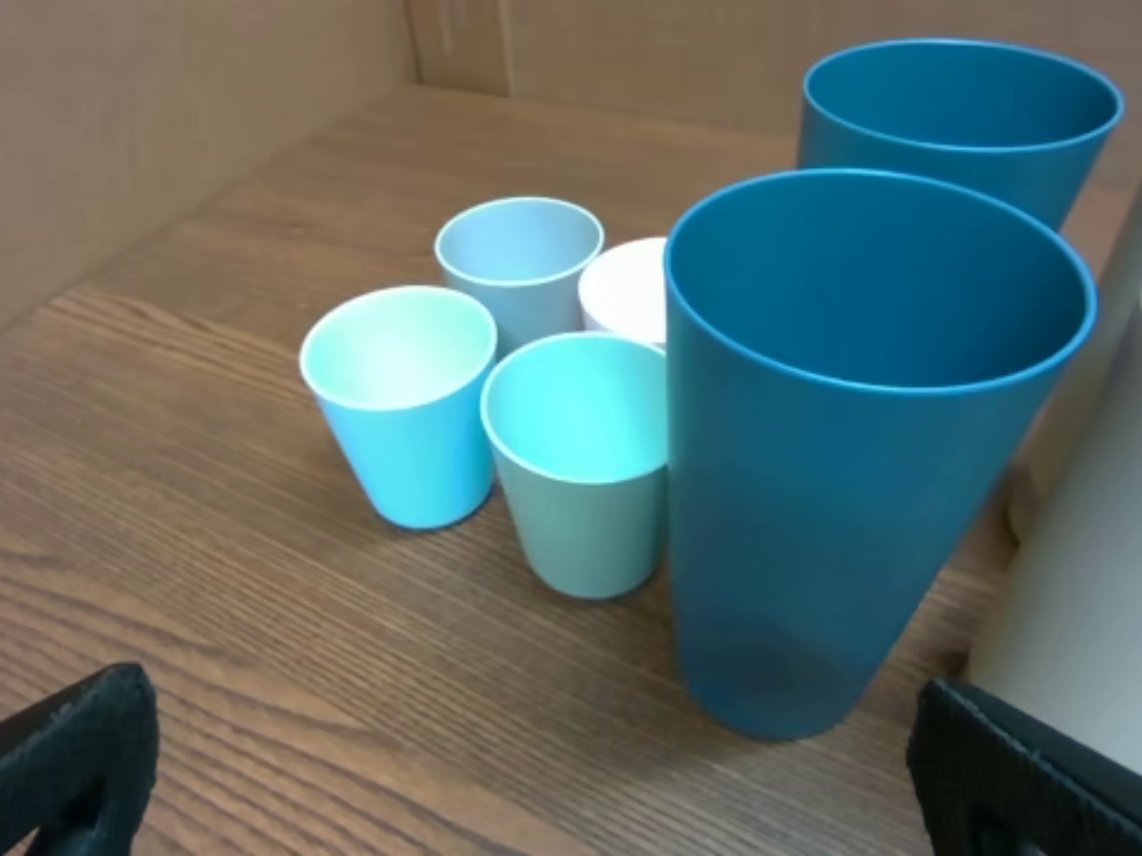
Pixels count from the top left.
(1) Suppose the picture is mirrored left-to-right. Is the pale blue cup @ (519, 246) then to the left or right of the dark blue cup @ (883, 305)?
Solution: right
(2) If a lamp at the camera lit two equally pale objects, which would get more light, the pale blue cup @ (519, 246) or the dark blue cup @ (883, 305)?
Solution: the dark blue cup
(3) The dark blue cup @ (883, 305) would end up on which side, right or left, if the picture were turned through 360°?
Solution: right
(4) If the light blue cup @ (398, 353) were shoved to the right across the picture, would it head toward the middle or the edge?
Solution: the middle
